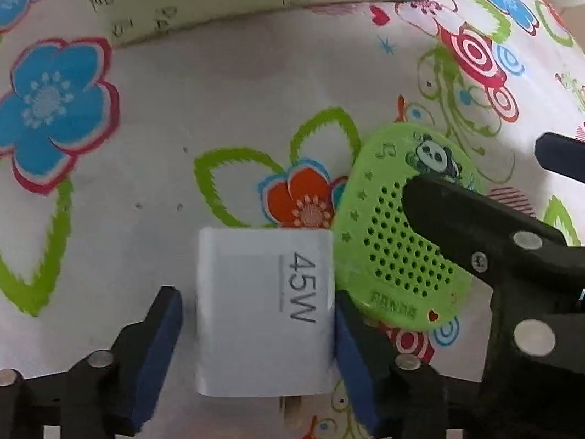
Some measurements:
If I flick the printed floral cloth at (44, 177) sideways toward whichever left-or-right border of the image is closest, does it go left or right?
left
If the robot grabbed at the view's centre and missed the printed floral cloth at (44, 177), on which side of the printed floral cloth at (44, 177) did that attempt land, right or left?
right
